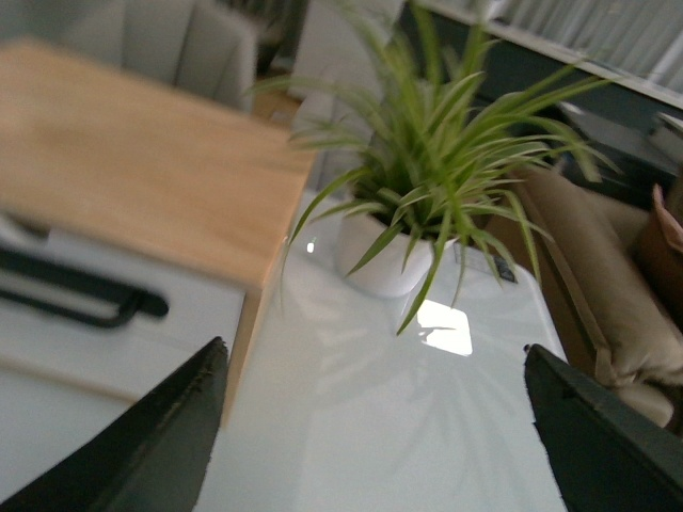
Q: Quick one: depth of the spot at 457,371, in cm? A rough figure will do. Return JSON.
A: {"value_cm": 60}
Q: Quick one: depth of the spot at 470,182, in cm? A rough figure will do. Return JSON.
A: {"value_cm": 59}
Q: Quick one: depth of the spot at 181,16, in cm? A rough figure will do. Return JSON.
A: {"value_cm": 101}
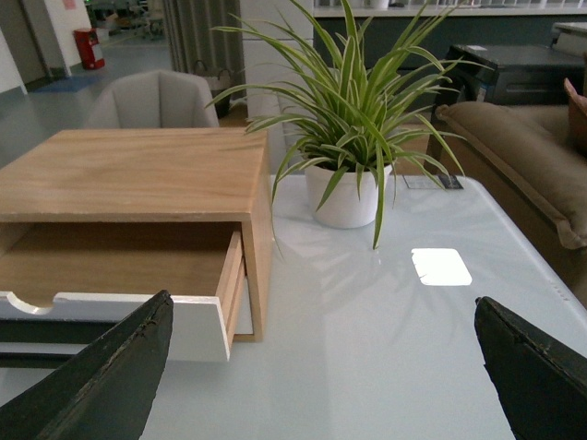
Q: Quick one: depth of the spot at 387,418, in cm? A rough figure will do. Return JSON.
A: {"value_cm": 41}
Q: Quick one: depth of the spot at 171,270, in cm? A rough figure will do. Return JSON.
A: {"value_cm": 43}
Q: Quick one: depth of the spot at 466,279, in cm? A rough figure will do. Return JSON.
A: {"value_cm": 61}
